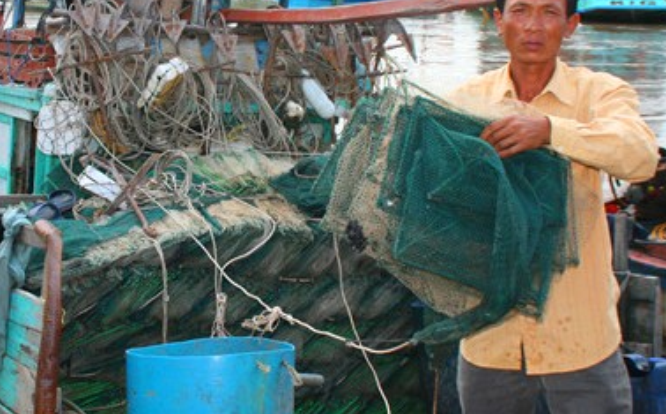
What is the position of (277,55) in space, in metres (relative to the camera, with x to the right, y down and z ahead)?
(-0.30, -0.81, 5.77)

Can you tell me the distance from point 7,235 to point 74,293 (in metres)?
0.34

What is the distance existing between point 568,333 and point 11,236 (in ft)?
6.83

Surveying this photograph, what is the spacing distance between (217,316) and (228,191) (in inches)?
28.5

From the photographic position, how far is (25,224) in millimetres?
3828

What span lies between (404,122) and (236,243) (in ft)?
4.32

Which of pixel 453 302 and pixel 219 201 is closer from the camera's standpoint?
pixel 453 302

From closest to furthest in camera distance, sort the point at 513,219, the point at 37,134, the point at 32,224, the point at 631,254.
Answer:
the point at 513,219, the point at 32,224, the point at 37,134, the point at 631,254

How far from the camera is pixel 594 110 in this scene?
274cm

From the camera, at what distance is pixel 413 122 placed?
2869 mm

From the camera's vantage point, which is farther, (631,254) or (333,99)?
(631,254)

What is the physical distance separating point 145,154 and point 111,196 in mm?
466

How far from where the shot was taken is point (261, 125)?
5568 millimetres

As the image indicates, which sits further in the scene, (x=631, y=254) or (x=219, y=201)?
(x=631, y=254)

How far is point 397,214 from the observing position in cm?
295

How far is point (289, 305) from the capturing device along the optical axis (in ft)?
13.9

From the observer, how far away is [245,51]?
228 inches

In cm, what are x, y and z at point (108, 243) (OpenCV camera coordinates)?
(-82, 14, 389)

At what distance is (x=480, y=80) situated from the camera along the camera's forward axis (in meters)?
2.95

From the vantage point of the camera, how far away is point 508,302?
2750mm

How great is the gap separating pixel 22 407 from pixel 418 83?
199 cm

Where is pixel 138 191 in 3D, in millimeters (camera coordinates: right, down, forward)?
(-799, -64, 4387)

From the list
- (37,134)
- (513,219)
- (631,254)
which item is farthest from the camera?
(631,254)
